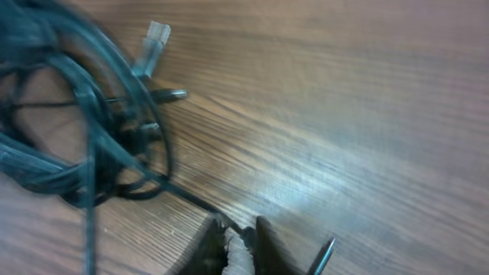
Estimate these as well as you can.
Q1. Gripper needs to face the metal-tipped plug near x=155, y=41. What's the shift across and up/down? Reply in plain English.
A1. That's 0.105 m left and 0.052 m up.

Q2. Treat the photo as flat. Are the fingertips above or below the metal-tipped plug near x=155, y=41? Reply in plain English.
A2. The fingertips appear below the metal-tipped plug near x=155, y=41 in the photo.

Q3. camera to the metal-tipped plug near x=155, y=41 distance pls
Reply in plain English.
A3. Looks like 0.294 m.

